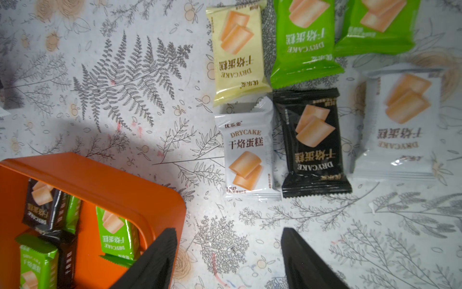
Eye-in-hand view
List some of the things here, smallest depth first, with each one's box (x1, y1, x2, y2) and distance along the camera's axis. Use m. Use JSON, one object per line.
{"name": "white snack packet", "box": [353, 64, 443, 183], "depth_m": 0.119}
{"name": "green snack packet", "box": [334, 0, 420, 57], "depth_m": 0.120}
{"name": "green snack packet", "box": [270, 0, 344, 89], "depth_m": 0.129}
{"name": "black snack packet", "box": [273, 88, 352, 197], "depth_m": 0.134}
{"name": "yellow snack packet", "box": [206, 0, 272, 106], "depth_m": 0.140}
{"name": "orange plastic bin", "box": [0, 153, 186, 289], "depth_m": 0.143}
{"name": "white snack packet", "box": [215, 96, 281, 201], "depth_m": 0.145}
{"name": "black snack packet", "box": [22, 179, 68, 234], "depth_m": 0.178}
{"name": "green snack packet", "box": [96, 207, 139, 260], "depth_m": 0.181}
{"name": "black snack packet", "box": [38, 230, 77, 289], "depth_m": 0.195}
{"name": "green snack packet", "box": [64, 195, 81, 234], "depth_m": 0.196}

